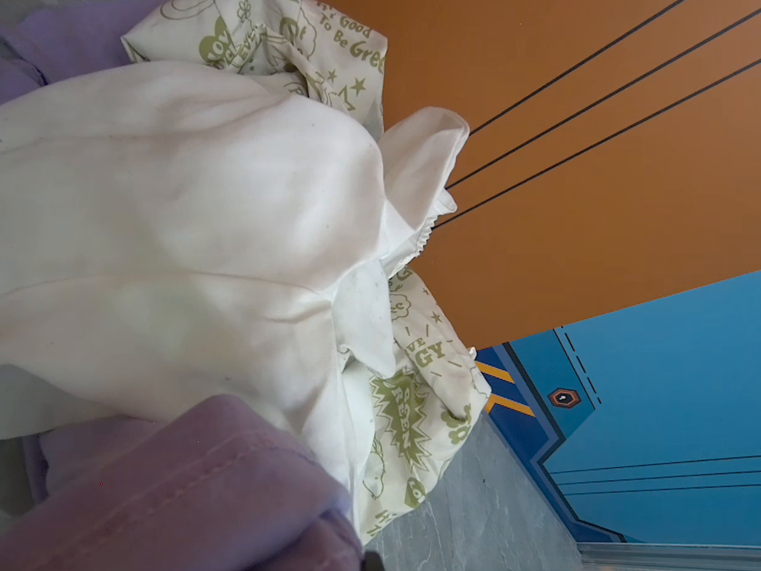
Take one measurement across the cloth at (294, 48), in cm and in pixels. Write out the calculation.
Real span ≈ 16.7 cm
Edge pixels: (161, 5), (383, 77)
Span in the image = sqrt((383 - 161)^2 + (77 - 5)^2) = 233 px
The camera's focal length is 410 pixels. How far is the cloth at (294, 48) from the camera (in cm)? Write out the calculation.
Depth = focal length * real span / span in the image = 410 * 16.7 / 233 = 29.4 cm
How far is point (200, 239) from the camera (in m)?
0.175
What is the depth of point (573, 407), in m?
0.656
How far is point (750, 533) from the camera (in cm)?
71.6
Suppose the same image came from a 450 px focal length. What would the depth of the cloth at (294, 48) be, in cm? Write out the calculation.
Depth = focal length * real span / span in the image = 450 * 16.7 / 233 = 32.3 cm
